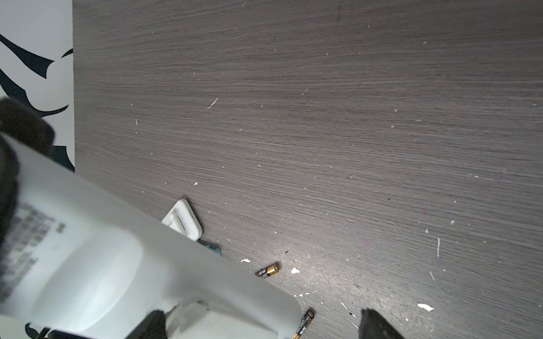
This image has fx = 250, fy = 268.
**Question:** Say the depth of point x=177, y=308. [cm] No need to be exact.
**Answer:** ~10 cm.

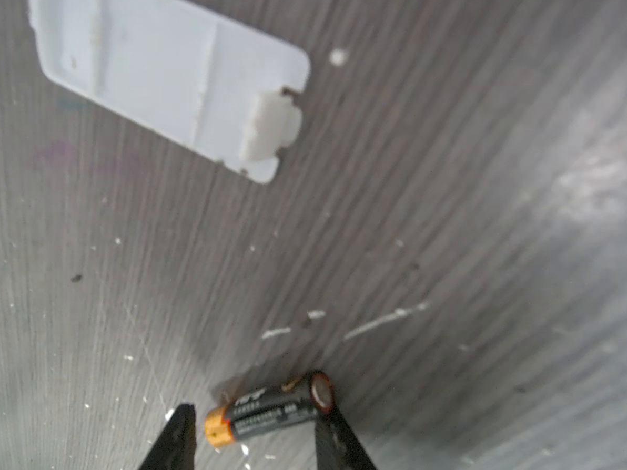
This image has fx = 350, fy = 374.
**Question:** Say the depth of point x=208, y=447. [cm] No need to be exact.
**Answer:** ~12 cm.

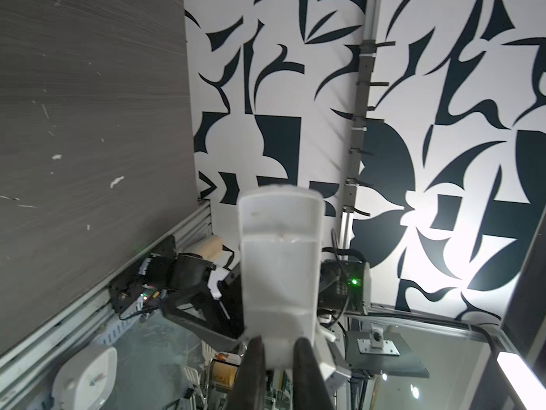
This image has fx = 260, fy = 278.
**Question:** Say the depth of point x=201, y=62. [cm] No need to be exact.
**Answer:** ~72 cm.

